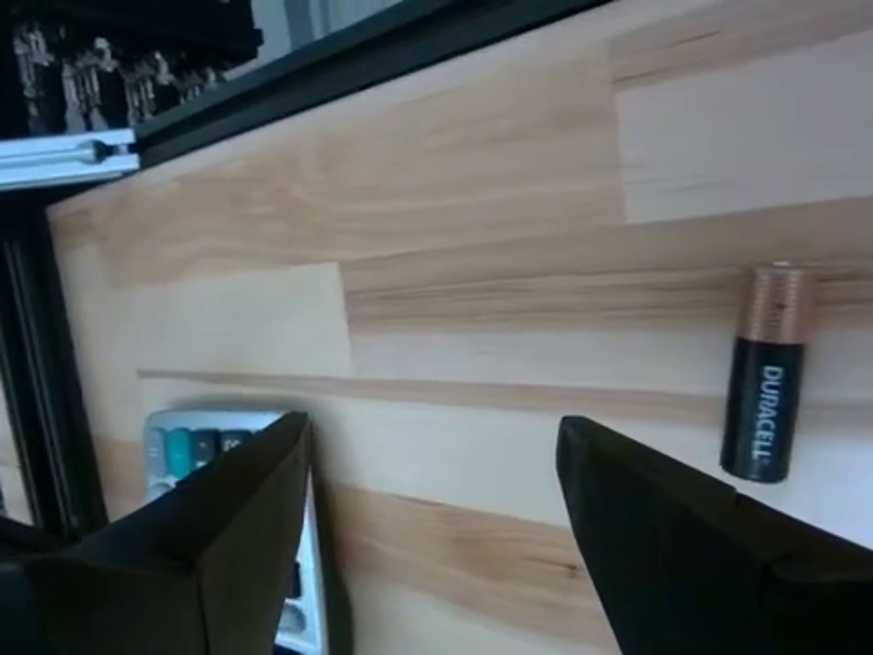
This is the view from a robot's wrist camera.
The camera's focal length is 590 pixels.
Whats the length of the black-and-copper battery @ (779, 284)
I'd say 1.8 inches.

